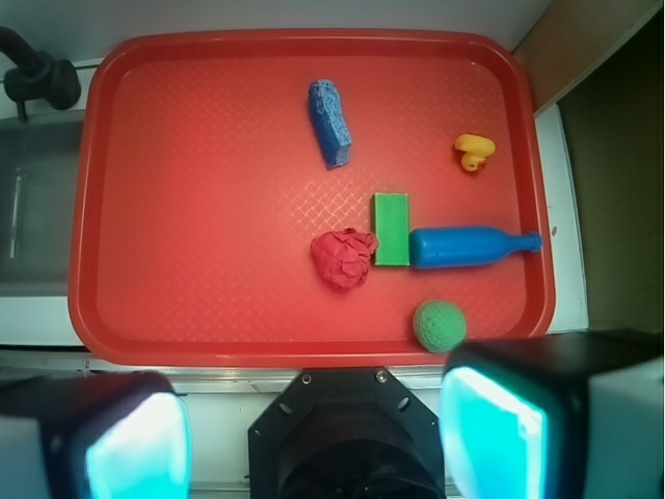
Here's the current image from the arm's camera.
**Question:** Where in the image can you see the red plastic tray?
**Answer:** (209, 261)

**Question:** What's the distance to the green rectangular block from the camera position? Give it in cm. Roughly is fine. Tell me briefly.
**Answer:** 30 centimeters, roughly.

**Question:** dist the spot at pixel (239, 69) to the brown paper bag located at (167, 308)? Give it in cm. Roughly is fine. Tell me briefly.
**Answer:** This photo doesn't show any brown paper bag.

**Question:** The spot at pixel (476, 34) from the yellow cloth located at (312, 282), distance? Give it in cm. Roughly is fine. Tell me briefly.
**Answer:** I can't find the yellow cloth in this picture.

